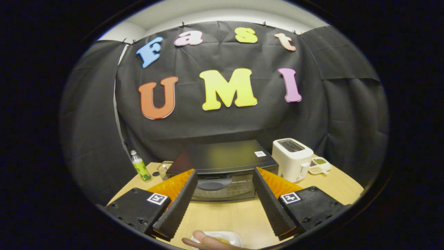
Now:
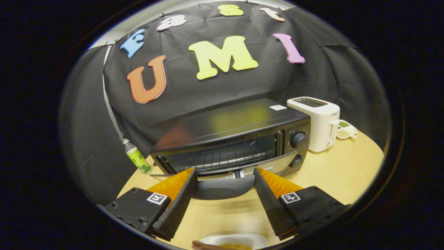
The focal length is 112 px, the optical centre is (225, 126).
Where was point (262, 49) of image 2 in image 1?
[264, 85]
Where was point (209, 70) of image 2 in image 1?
[214, 102]
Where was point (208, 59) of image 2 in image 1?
[215, 90]
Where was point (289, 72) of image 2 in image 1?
[283, 111]
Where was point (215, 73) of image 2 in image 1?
[218, 106]
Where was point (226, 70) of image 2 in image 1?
[228, 105]
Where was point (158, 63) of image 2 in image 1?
[170, 84]
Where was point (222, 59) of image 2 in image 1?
[227, 93]
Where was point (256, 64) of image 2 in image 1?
[255, 102]
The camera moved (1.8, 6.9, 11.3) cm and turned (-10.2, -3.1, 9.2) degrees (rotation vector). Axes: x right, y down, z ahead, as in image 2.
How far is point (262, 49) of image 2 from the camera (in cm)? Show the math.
In image 1: (264, 85)
Lens distortion: too large to triangulate
Depth by eye ≈ 46.9 cm
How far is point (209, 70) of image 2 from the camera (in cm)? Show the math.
In image 1: (214, 102)
Lens distortion: too large to triangulate
Depth by eye ≈ 51.6 cm
